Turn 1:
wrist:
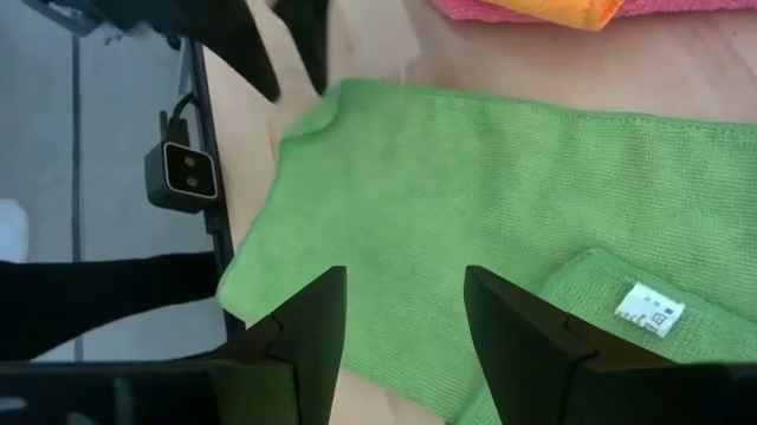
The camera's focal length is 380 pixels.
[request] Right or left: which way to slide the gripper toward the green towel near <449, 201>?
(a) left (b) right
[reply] (b)
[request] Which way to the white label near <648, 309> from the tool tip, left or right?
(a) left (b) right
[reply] (b)
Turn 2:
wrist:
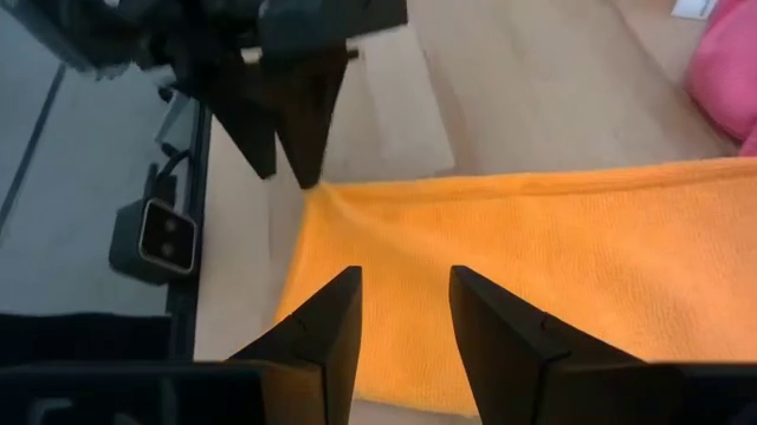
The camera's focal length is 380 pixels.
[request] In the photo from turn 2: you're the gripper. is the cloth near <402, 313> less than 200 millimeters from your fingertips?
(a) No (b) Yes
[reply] (b)
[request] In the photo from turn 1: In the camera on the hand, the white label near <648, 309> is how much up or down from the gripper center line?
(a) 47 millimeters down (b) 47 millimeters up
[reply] (a)
